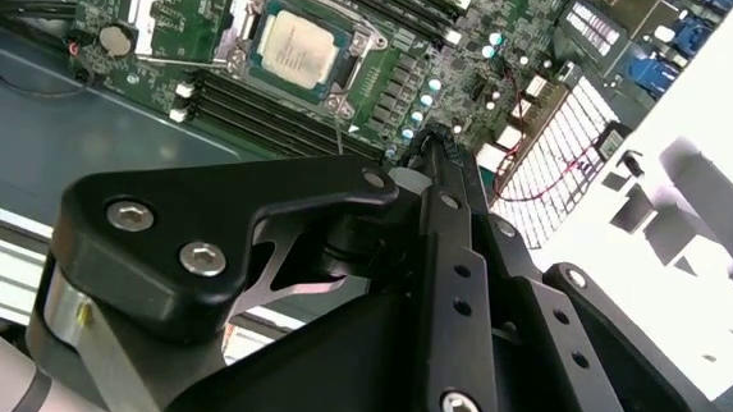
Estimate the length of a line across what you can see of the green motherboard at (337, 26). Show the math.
Real size ~ 32.0 cm
Endpoints: (74, 26), (553, 26)
Apparent size = 553 - 74 = 479 px
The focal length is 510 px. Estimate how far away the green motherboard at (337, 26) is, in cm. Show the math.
Depth = focal length * real size / apparent size = 510 * 32.0 / 479 = 34.1 cm
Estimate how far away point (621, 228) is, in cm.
38.1
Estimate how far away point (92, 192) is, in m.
0.075
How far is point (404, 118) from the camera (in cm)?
36.4
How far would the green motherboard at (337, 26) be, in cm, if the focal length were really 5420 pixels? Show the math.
Depth = focal length * real size / apparent size = 5420 * 32.0 / 479 = 362.1 cm
